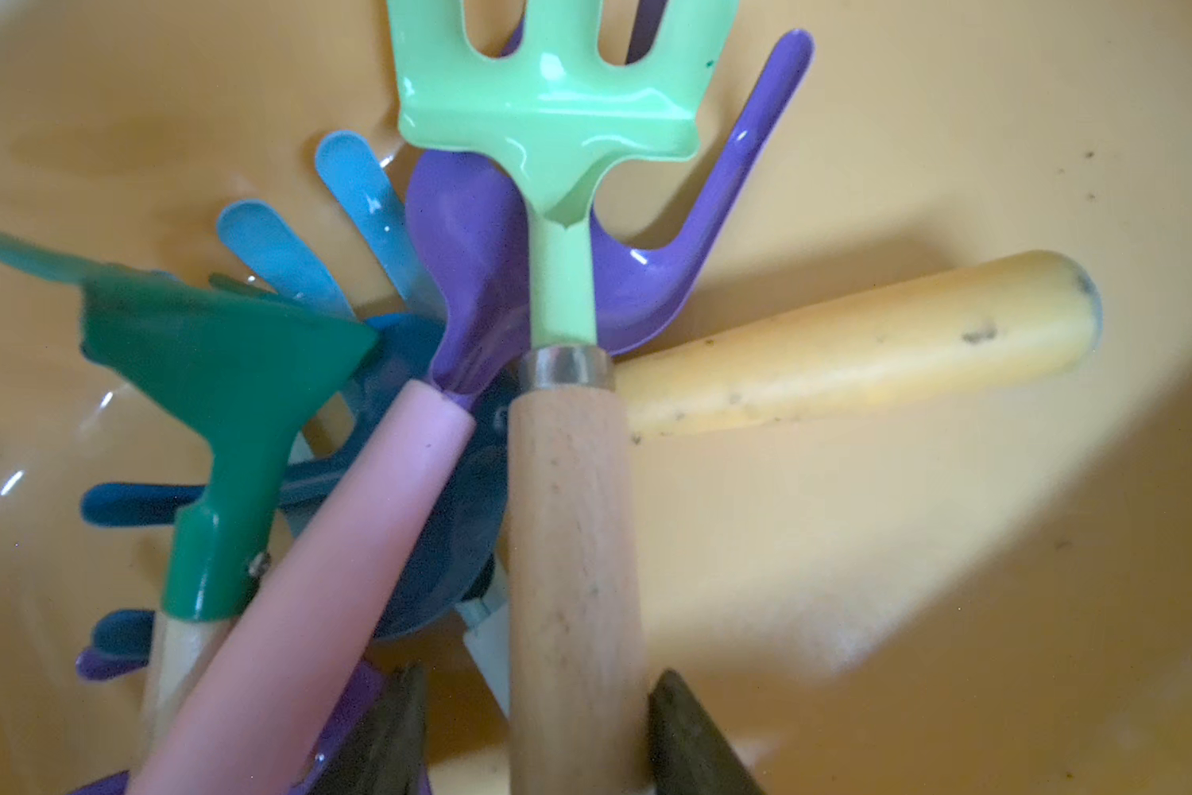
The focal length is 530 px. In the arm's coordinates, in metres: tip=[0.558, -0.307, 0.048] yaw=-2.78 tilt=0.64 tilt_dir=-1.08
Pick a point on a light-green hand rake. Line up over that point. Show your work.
Light-green hand rake: pixel (563, 83)
Where the gripper would land: (524, 699)
Error right in the picture ≈ 0.010 m
Error up in the picture ≈ 0.116 m
Picture right, in the arm's axes = (cos(yaw), sin(yaw)) = (cos(-2.78), sin(-2.78)) = (-0.935, -0.354)
Picture up, in the arm's axes = (-sin(yaw), cos(yaw)) = (0.354, -0.935)
Move = error right * picture right + error up * picture up = 0.010 * (-0.935, -0.354) + 0.116 * (0.354, -0.935) = (0.032, -0.112) m
New position = tip + move = (0.558, -0.307) + (0.032, -0.112) = (0.590, -0.419) m
Distance to move = sqrt(0.032^2 + (-0.112)^2) = 0.116 m
Lined up before moving (within 0.02 m)? 0.116 >= 0.02, so no
